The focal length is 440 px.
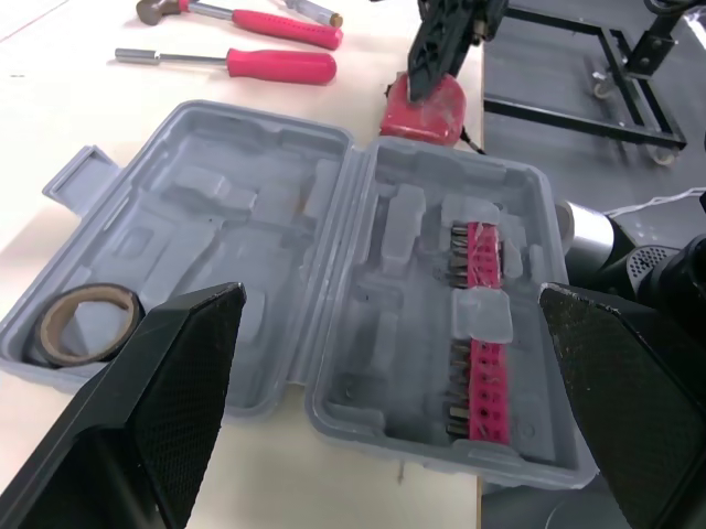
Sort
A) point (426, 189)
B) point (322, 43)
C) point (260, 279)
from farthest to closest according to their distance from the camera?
1. point (322, 43)
2. point (426, 189)
3. point (260, 279)

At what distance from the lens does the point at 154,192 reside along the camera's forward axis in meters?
0.250

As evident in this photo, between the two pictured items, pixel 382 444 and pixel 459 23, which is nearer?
pixel 382 444

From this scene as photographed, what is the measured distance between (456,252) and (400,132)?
11.8cm

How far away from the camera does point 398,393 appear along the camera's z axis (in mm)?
192

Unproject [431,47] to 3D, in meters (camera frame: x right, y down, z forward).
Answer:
(0.055, -0.153, 0.308)

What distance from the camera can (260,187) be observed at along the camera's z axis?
0.866 ft

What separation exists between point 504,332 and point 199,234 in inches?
6.49

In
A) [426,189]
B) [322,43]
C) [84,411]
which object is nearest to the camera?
[84,411]

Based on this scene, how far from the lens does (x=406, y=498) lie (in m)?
0.168

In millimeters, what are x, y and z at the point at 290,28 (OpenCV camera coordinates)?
(-59, -217, 400)

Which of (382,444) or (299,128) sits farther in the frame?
(299,128)

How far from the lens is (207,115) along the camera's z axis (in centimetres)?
28.8

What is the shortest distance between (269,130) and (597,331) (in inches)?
9.93

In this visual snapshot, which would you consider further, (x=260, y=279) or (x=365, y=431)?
(x=260, y=279)

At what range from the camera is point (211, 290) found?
0.301 ft

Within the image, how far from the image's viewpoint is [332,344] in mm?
191

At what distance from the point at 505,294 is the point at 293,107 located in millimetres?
217

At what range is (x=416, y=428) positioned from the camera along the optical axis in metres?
0.182

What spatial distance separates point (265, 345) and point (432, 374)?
0.078 m

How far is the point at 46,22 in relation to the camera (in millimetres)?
389

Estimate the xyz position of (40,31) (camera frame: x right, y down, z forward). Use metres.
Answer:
(-0.277, -0.203, 0.377)

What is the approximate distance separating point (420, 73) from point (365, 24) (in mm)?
177
